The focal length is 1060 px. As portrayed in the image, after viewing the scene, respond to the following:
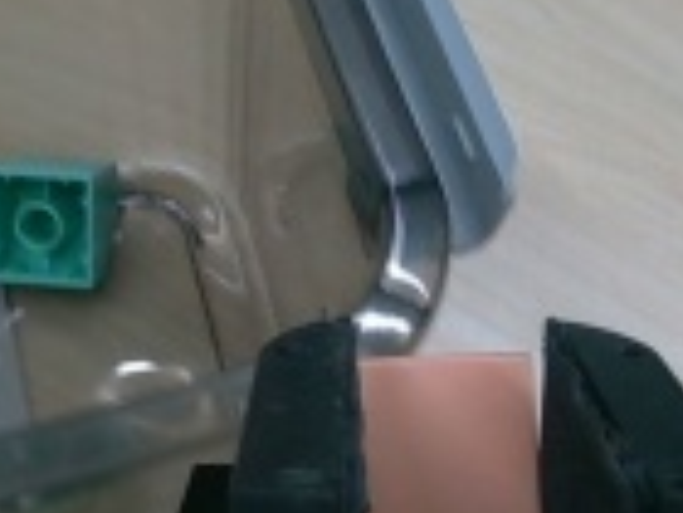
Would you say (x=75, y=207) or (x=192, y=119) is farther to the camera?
(x=192, y=119)

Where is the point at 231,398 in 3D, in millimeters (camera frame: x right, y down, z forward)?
(-17, 22, 162)

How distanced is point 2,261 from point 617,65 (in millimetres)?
215

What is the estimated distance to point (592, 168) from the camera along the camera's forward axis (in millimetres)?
350

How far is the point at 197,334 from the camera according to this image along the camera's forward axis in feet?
1.016

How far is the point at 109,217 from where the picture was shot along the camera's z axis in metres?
0.313

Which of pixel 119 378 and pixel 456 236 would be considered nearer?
pixel 456 236

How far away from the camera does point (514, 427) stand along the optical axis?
0.106 meters

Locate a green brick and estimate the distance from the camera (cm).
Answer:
(46, 222), 30.6 cm

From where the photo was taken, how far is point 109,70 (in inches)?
12.52

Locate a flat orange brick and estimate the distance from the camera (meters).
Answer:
(456, 510), 0.102 meters

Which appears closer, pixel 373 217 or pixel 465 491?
pixel 465 491

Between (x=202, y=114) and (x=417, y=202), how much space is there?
16.5cm

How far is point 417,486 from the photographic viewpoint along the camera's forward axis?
10.4cm

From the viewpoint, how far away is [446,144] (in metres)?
0.218

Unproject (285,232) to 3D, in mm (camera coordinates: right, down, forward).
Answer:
(-14, -6, 279)

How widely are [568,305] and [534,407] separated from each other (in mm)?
221

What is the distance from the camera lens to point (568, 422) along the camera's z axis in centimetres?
9.1
